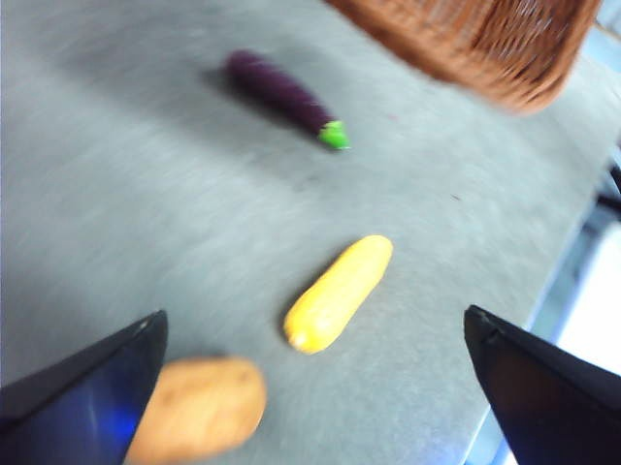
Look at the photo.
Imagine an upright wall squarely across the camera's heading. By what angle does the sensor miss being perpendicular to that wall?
37 deg.
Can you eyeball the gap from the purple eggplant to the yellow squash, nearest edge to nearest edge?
0.129 m.
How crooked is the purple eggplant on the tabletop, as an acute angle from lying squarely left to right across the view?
36 deg.
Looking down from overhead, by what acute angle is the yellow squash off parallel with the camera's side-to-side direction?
54 deg.
